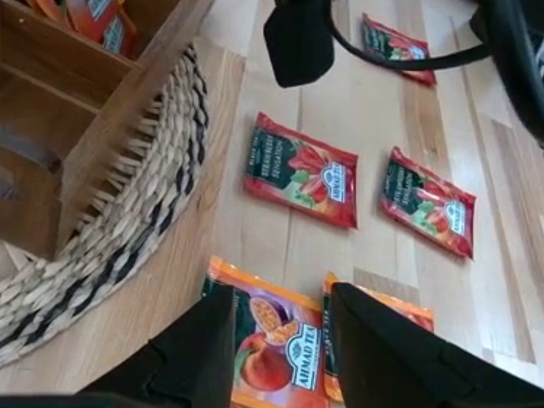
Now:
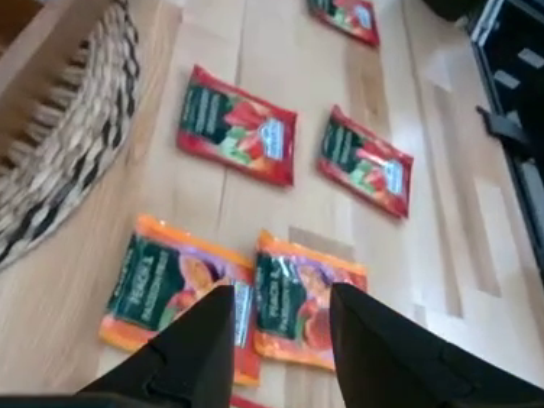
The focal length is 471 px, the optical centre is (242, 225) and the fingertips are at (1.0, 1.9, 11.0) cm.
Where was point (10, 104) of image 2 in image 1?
[100, 159]
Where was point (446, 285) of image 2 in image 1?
[516, 328]
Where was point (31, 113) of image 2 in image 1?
[113, 164]
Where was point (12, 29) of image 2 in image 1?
[102, 90]
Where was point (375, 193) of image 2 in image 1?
[438, 233]
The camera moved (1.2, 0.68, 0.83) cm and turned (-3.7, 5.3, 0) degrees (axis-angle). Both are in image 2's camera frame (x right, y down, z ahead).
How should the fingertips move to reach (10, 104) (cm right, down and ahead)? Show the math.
Same point in image 1: (100, 159)
Lens distortion: small
With the camera's turn undone = (100, 159) rotated by (3.7, -5.3, 0) degrees = (49, 125)
Shift in x = 49 - 10 = 39 px
Pixels from centre = 49 - 242 = -193 px
Depth = (focal length * move right - pixels from centre * move ahead) / shift = (471 * 1.2 - (-193) * 0.83) / 39 = (565.2 - (-160.19)) / 39 = 725.39 / 39 = 18.6 cm
Right of the camera = (x - centre x) * depth / focal length = (10 - 242) * 18.6 / 471 = -9.2 cm
Down from the camera = (y - centre y) * depth / focal length = (104 - 225) * 18.6 / 471 = -4.8 cm
From the fingertips = (right, down, depth) - fingertips = (-9.2, -4.8, 18.6) - (1.0, 1.9, 11.0) = (-10.2, -6.7, 7.6) cm
Between the fingers? no
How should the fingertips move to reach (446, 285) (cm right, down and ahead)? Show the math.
Same point in image 1: (516, 328)
Lens distortion: small, but the parallax is too slight for a reliable depth
Depth by eye: about 31.1 cm
Right of the camera = (x - centre x) * depth / focal length = (446 - 242) * 31.1 / 471 = 13.5 cm
Down from the camera = (y - centre y) * depth / focal length = (285 - 225) * 31.1 / 471 = 4.0 cm
From the fingertips = (right, down, depth) - fingertips = (13.5, 4.0, 31.1) - (1.0, 1.9, 11.0) = (12.5, 2.1, 20.1) cm
Between the fingers? no
